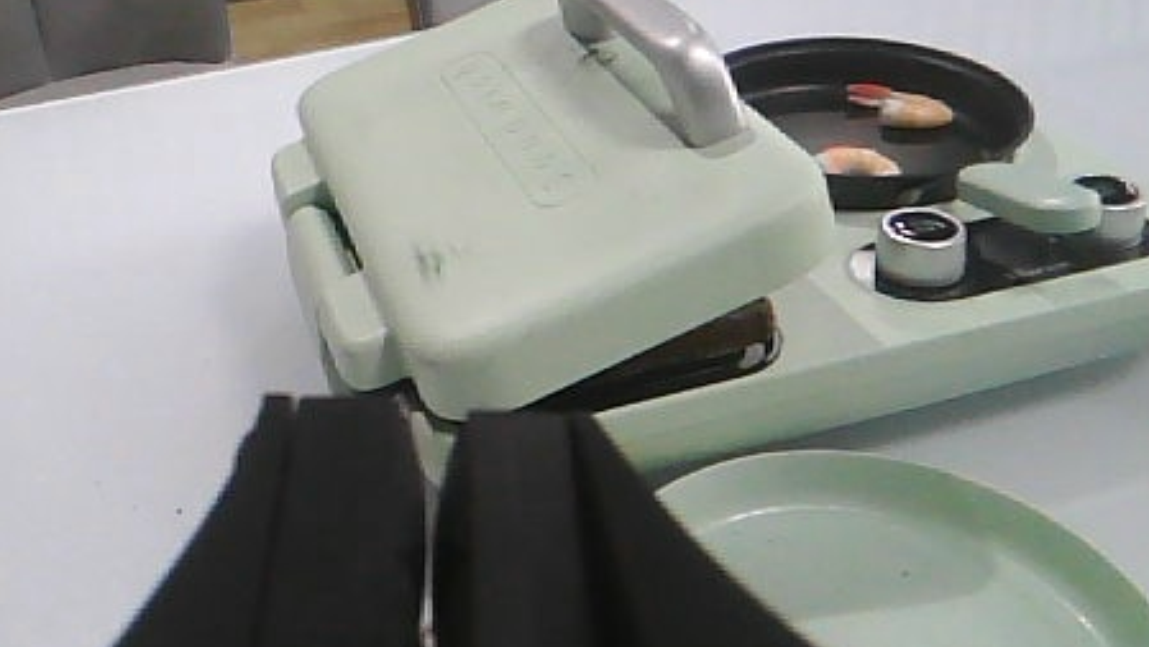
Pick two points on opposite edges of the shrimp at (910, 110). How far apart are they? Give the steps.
Real span ≈ 5.2 cm
Edge pixels: (848, 96), (950, 120)
Apparent span = √((950 - 848)² + (120 - 96)²) = 105 px
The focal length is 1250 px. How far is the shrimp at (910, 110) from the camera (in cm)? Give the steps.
Distance = focal length × real span / apparent span = 1250 × 5.2 / 105 = 61.9 cm
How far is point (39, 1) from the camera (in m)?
1.72
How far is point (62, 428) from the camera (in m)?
0.56
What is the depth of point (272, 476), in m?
0.10
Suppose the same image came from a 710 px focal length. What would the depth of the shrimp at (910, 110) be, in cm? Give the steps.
Distance = focal length × real span / apparent span = 710 × 5.2 / 105 = 35.2 cm
